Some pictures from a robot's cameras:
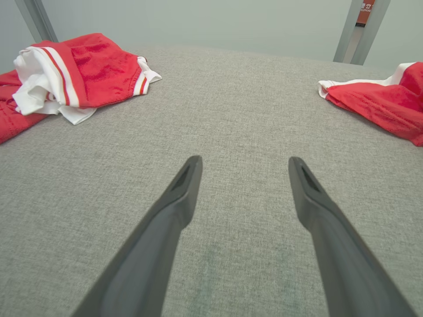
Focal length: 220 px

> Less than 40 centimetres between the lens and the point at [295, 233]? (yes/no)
yes
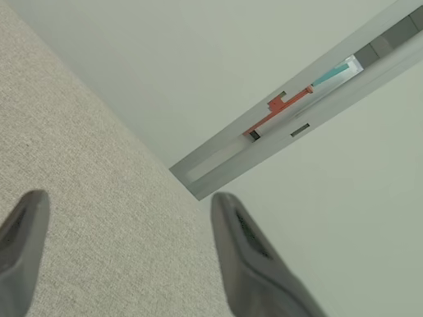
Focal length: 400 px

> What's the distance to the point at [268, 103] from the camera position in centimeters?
From where the picture was taken, the point at [268, 103] is about 74.4 centimetres away.
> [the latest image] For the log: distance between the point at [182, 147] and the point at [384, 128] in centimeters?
The Euclidean distance from the point at [182, 147] to the point at [384, 128] measures 34.8 centimetres.
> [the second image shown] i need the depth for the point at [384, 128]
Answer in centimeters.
By my estimate, the point at [384, 128] is 77.6 centimetres from the camera.
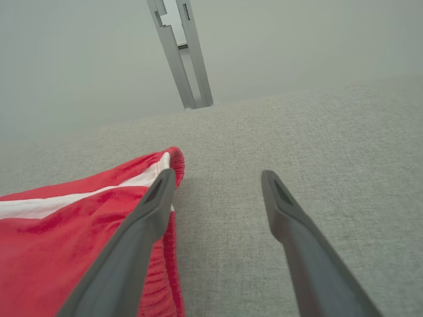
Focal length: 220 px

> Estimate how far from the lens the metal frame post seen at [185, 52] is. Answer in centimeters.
In camera coordinates, the metal frame post seen at [185, 52] has a depth of 58.1 centimetres.
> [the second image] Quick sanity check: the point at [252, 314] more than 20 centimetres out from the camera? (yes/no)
no
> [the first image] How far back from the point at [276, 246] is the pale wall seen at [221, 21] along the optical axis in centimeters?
Subtracting the depth of the point at [276, 246] from that of the pale wall seen at [221, 21] gives 47.9 centimetres.
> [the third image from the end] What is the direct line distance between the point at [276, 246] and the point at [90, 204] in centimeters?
The distance separating the point at [276, 246] and the point at [90, 204] is roughly 14.5 centimetres.
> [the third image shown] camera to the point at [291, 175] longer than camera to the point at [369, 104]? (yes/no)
no
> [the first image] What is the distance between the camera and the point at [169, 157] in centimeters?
The point at [169, 157] sits 20.3 centimetres from the camera.
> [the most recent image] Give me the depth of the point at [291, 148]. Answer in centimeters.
By my estimate, the point at [291, 148] is 21.9 centimetres from the camera.
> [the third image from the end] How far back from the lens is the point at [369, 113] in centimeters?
Along the camera's viewing axis, the point at [369, 113] is 21.1 centimetres out.
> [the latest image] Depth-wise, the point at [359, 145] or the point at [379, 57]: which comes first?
In the comparison between the point at [359, 145] and the point at [379, 57], the closer to the camera is the point at [359, 145].
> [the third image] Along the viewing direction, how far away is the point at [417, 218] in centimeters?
The camera sees the point at [417, 218] at a depth of 14.2 centimetres.
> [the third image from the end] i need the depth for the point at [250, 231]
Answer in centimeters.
The estimated depth of the point at [250, 231] from the camera is 15.5 centimetres.
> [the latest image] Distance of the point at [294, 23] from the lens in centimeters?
The photo places the point at [294, 23] at a depth of 51.2 centimetres.
